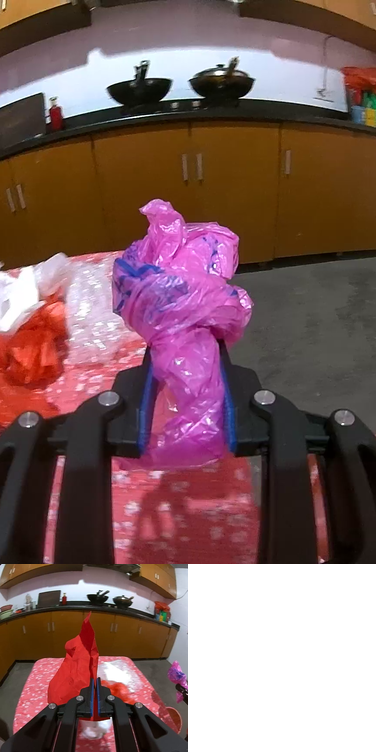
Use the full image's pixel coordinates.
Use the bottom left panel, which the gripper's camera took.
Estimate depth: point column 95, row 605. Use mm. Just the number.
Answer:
1087
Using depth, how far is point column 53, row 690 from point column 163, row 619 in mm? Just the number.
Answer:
2133
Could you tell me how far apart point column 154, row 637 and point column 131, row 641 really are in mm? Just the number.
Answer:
451
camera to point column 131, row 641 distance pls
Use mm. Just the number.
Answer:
1178
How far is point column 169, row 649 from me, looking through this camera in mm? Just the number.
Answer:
1385
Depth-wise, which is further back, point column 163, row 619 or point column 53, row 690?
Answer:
point column 163, row 619
